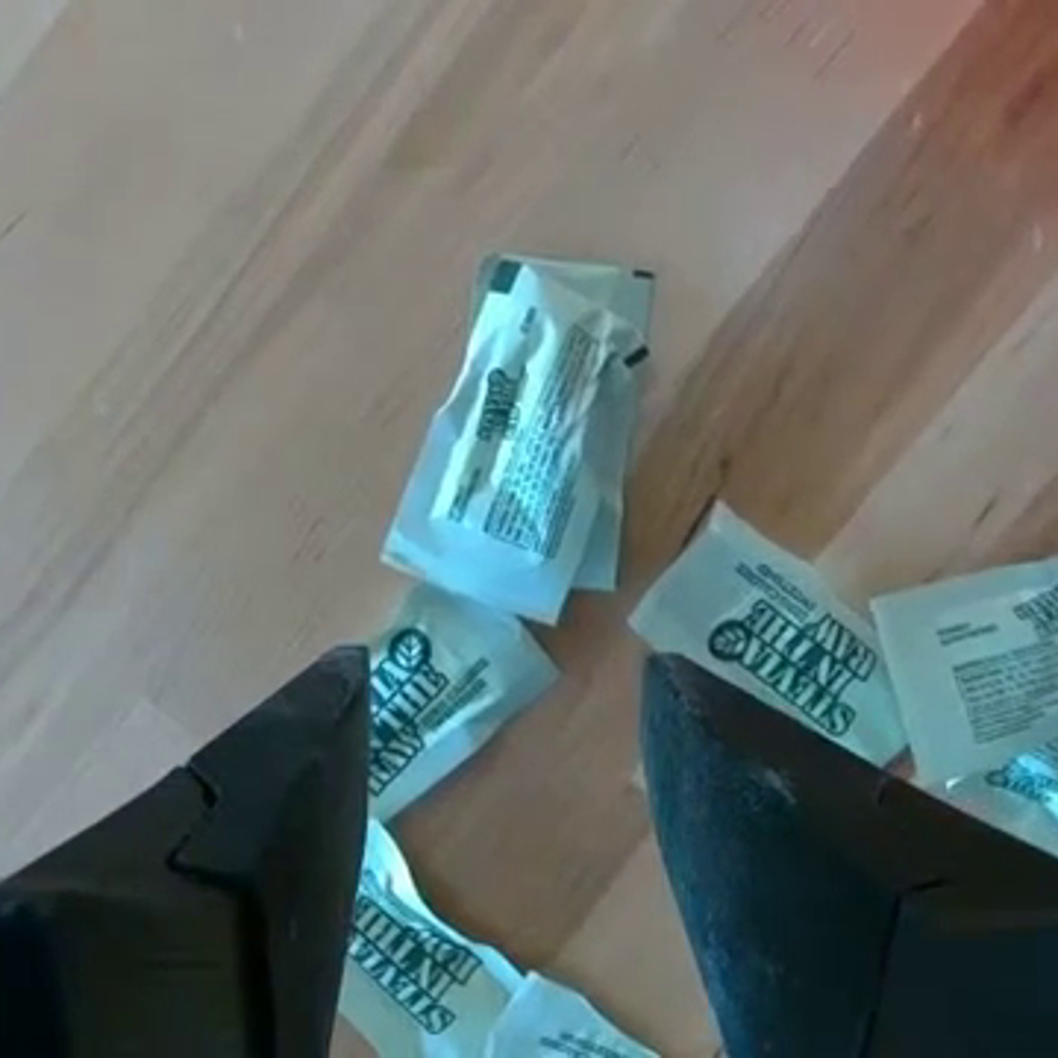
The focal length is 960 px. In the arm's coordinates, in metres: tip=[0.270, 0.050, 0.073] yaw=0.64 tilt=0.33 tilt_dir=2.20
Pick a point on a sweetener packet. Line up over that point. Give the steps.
Sweetener packet: pixel (515, 486)
Where the gripper would land: (486, 631)
Offset right in the picture ≈ 0.005 m
Offset up in the picture ≈ 0.028 m
Picture right, in the arm's axes = (cos(yaw), sin(yaw)) = (cos(0.64), sin(0.64)) = (0.802, 0.597)
Picture up, in the arm's axes = (-sin(yaw), cos(yaw)) = (-0.597, 0.802)
Move = offset right · picture right + offset up · picture up = 0.005 · (0.802, 0.597) + 0.028 · (-0.597, 0.802) = (-0.013, 0.025) m
Goal = tip + move = (0.270, 0.050) + (-0.013, 0.025) = (0.257, 0.075) m
Distance to move = √((-0.013)² + 0.025²) = 0.028 m
Lined up already (within 0.02 m)? 0.028 ≥ 0.02, so no
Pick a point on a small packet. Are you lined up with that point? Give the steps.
Small packet: pixel (1030, 645)
Where the gripper would land: (486, 631)
Offset right in the picture ≈ 0.101 m
Offset up in the picture ≈ -0.002 m
Picture right, in the arm's axes = (cos(yaw), sin(yaw)) = (cos(0.64), sin(0.64)) = (0.802, 0.597)
Picture up, in the arm's axes = (-sin(yaw), cos(yaw)) = (-0.597, 0.802)
Move = offset right · picture right + offset up · picture up = 0.101 · (0.802, 0.597) + (-0.002) · (-0.597, 0.802) = (0.082, 0.059) m
Goal = tip + move = (0.270, 0.050) + (0.082, 0.059) = (0.352, 0.109) m
Distance to move = √(0.082² + 0.059²) = 0.101 m
Lined up (within 0.02 m)? 0.101 ≥ 0.02, so no
